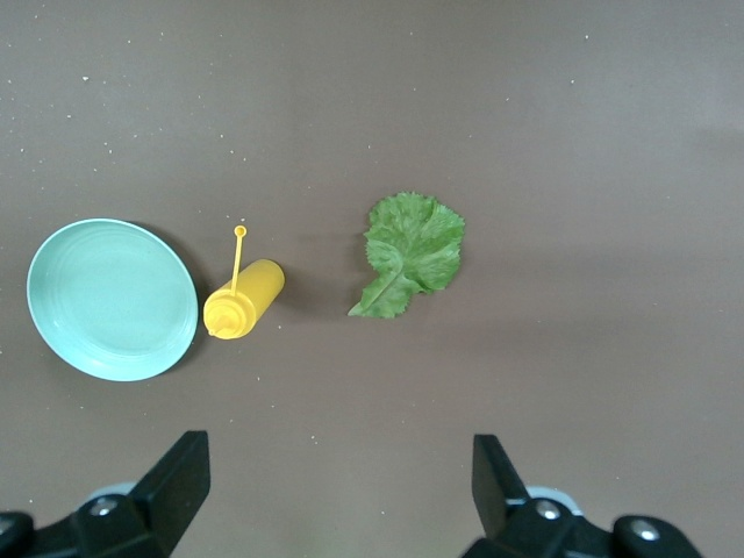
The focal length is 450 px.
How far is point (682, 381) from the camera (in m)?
0.577
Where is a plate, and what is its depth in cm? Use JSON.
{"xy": [109, 291], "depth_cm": 54.0}
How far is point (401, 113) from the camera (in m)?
0.498
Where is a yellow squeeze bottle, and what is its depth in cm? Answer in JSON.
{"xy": [234, 308], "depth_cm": 39.4}
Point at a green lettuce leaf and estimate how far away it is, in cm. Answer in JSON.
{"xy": [414, 235], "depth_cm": 52.0}
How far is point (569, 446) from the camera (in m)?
0.599
